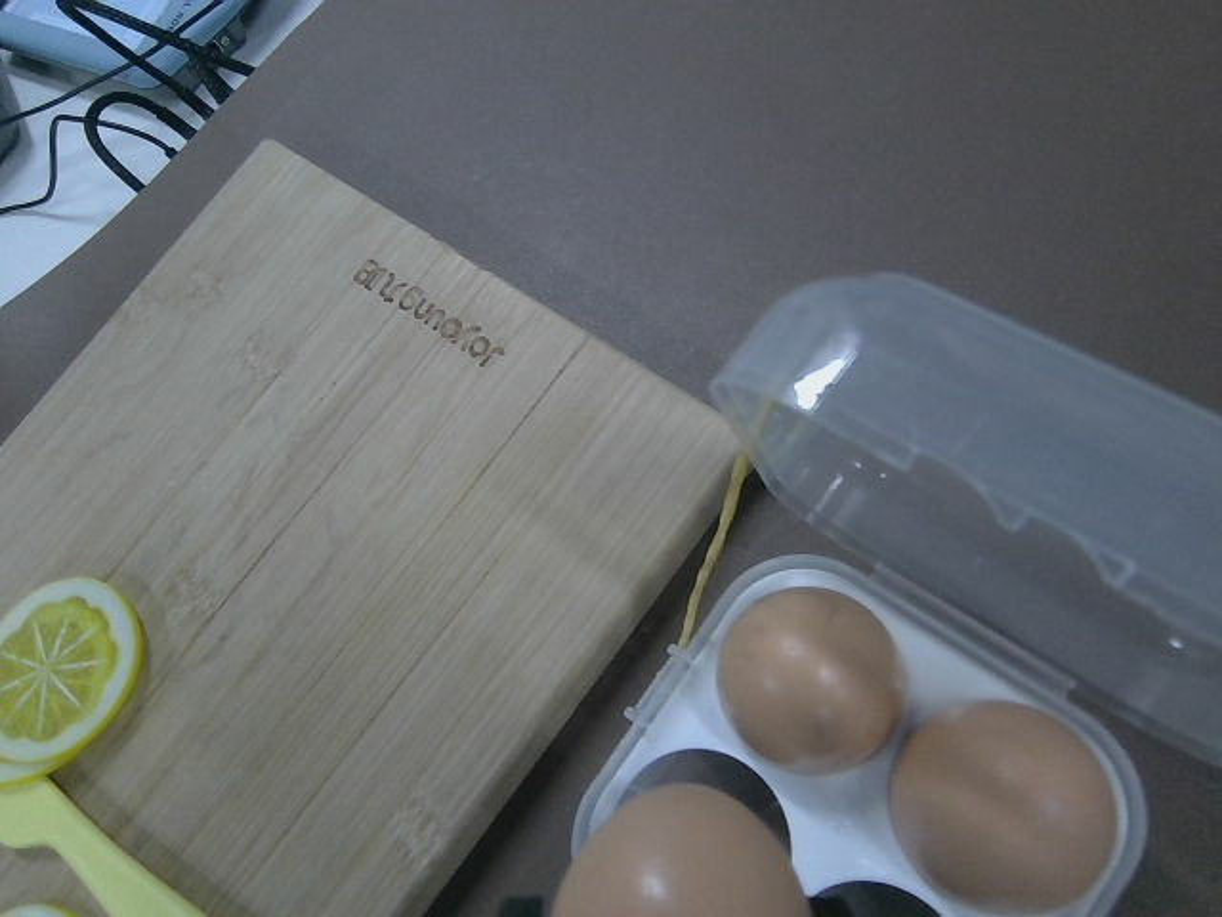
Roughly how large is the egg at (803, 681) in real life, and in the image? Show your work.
True size ~ 4.2 cm
Edges: (716, 681), (902, 681)
Apparent size = 902 - 716 = 186 px
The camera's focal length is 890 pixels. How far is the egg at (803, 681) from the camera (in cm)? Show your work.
Depth = focal length * true size / apparent size = 890 * 4.2 / 186 = 20.1 cm
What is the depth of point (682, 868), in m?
0.136
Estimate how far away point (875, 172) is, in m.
0.297
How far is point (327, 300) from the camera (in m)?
0.320
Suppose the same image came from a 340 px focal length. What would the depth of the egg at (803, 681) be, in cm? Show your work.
Depth = focal length * true size / apparent size = 340 * 4.2 / 186 = 7.7 cm
